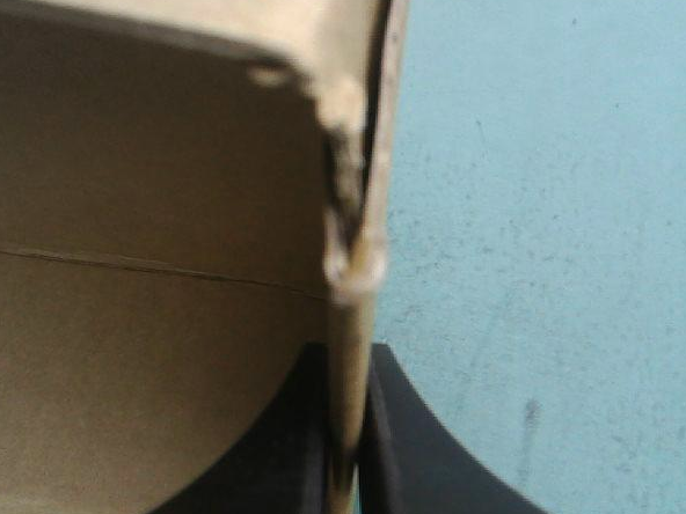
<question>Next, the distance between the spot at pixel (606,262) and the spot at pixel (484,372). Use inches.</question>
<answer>3.3 inches.</answer>
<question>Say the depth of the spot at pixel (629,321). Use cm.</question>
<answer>27.7 centimetres.</answer>
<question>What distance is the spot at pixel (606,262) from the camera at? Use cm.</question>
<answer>28.5 centimetres.</answer>
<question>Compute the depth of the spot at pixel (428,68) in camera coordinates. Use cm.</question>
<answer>31.3 centimetres.</answer>
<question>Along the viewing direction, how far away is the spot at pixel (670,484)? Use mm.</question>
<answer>257 millimetres.</answer>
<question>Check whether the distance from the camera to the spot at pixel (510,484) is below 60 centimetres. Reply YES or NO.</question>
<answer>YES.</answer>
